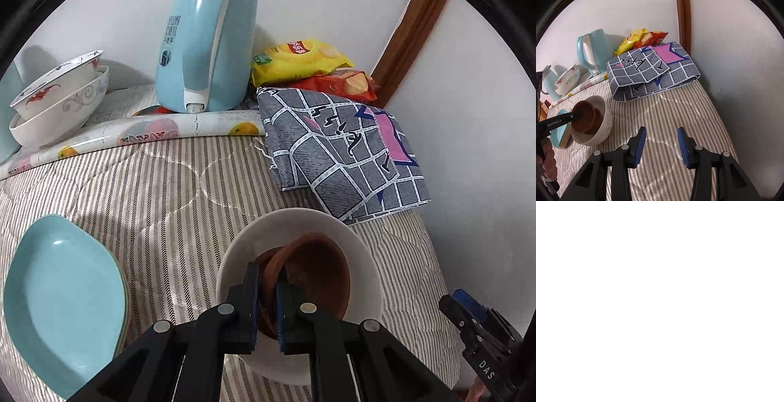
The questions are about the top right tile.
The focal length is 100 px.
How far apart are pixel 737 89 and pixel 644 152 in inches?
12.42

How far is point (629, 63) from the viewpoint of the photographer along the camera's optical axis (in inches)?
10.72

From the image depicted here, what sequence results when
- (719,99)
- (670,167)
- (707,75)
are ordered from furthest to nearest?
1. (707,75)
2. (719,99)
3. (670,167)

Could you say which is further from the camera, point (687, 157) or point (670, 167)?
point (670, 167)

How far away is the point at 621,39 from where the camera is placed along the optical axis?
37.2 cm

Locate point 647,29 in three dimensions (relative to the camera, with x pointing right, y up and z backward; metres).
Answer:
(-0.075, 0.387, -0.371)

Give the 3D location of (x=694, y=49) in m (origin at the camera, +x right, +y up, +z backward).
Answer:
(0.170, 0.292, -0.420)

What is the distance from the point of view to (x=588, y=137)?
0.169m

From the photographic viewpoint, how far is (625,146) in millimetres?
77

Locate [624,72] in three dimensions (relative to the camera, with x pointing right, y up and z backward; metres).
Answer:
(-0.108, 0.095, -0.251)

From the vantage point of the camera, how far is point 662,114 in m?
0.217

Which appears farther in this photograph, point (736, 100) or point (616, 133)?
point (736, 100)

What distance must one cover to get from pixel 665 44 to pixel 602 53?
0.835 ft

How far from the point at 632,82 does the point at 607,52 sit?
24.0cm

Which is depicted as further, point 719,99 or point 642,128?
point 719,99

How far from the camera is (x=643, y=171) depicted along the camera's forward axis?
0.147 metres

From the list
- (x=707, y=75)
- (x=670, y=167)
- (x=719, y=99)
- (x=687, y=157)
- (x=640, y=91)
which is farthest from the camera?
(x=707, y=75)

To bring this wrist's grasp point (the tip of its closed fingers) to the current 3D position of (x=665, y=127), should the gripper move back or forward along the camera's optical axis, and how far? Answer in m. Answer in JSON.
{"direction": "forward", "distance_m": 0.069}

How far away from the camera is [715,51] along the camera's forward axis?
0.276 m

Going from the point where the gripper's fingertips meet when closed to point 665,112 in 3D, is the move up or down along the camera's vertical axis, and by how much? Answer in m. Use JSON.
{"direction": "up", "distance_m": 0.020}

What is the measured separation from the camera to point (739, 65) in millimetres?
191

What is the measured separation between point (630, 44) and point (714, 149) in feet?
1.462

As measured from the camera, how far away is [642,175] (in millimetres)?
142

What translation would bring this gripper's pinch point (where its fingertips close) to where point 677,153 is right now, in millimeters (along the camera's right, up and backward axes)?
(30, -56, -35)

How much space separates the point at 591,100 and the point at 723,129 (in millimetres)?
327

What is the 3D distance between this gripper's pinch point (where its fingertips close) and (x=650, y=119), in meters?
0.087

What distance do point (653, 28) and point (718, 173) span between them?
561mm
